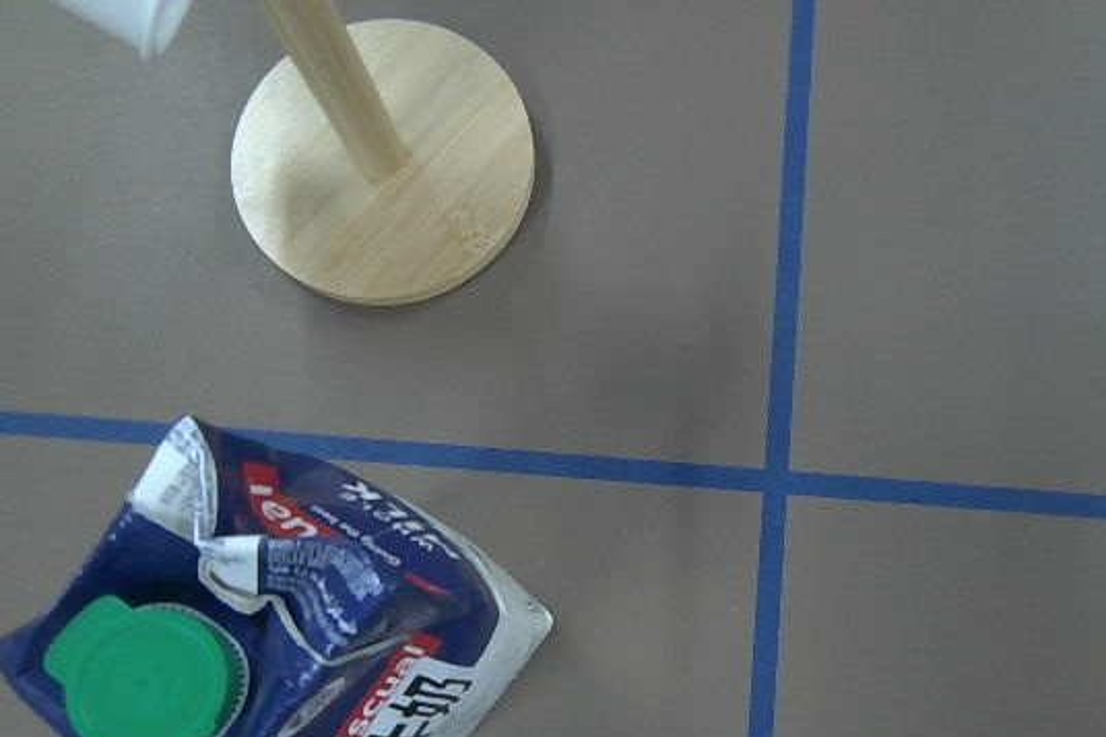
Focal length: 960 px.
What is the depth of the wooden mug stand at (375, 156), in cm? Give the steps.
Real size: about 12.8 cm
Edge pixels: (235, 132), (530, 184)
Size in the image = sqrt((530 - 235)^2 + (184 - 132)^2) = 300 px
Depth = focal length * real size / size in the image = 960 * 12.8 / 300 = 41.0 cm
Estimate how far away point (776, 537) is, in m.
0.394
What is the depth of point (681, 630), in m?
0.388
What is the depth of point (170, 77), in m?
0.423
